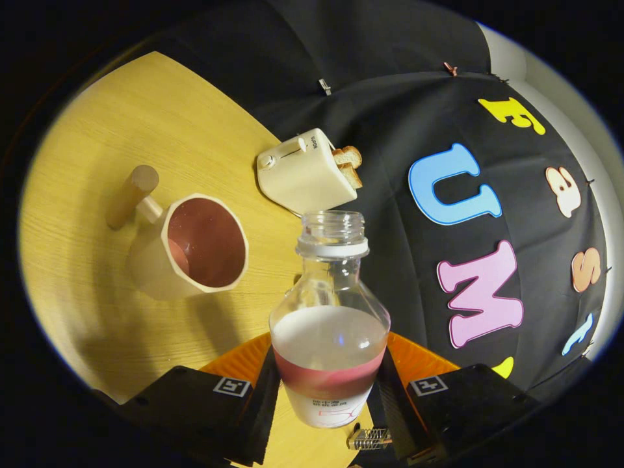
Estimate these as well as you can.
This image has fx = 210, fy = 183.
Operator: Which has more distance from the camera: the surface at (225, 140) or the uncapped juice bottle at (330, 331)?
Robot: The surface at (225, 140).
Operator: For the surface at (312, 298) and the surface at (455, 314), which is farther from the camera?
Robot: The surface at (455, 314).
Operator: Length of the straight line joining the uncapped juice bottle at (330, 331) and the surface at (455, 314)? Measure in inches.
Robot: Approx. 25.3 inches.
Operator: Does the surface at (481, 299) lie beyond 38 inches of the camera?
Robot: No.
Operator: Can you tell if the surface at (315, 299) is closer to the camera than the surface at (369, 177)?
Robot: Yes.
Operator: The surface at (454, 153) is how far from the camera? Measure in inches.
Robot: Approx. 23.3 inches.
